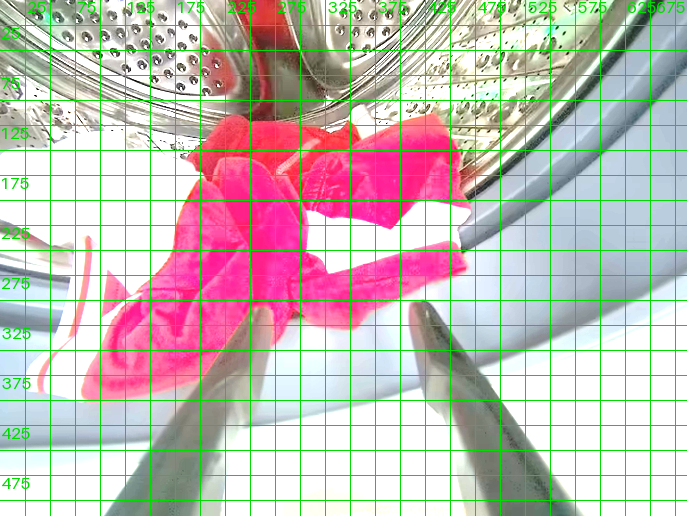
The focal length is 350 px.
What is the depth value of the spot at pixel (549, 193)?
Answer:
It's about 0.119 m away.
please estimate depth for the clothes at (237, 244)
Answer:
It's roughly 0.137 m from the lens.
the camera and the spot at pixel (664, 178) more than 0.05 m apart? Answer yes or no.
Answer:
Yes.
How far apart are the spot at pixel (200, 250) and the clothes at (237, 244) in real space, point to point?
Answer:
Around 0.014 m.
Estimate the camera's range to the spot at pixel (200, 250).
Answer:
Roughly 0.134 m.
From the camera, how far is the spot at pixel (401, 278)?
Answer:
Roughly 0.139 m.
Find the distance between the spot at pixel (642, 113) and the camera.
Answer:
The camera is 0.096 m from the spot at pixel (642, 113).
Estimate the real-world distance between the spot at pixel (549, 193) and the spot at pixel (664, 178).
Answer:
That's roughly 0.034 m.
